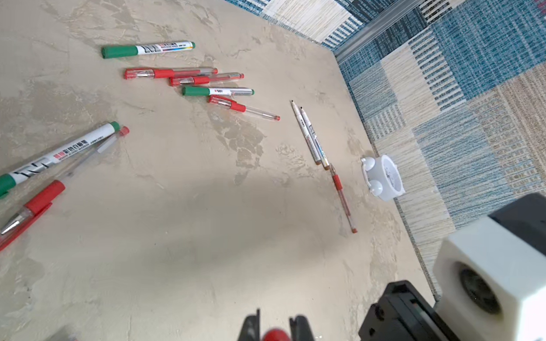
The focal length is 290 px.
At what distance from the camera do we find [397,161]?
2.757 ft

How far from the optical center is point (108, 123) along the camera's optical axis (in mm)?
298

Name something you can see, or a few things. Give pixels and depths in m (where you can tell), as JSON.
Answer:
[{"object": "green-capped white marker", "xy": [25, 171], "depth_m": 0.237}, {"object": "thin red pen", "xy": [344, 203], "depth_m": 0.589}, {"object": "red-capped clear pen", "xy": [16, 220]}]

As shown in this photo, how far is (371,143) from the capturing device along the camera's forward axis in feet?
2.91

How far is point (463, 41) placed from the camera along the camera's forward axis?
2.360ft

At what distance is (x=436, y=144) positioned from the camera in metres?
0.77

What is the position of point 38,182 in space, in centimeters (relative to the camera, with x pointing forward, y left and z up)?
(24.8, 19.5, -0.9)

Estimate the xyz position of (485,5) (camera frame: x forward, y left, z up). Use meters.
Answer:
(0.686, -0.509, 0.370)

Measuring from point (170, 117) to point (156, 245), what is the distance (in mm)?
149

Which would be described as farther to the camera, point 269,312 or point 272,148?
point 272,148

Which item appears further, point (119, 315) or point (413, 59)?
point (413, 59)

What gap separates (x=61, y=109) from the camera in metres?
0.28

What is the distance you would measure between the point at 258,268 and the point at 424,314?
243 mm

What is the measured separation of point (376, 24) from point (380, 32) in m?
0.03

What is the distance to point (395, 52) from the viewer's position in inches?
32.62

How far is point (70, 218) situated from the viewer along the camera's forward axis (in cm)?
25.5

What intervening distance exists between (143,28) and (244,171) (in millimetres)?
221

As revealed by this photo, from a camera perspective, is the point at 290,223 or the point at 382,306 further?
the point at 290,223
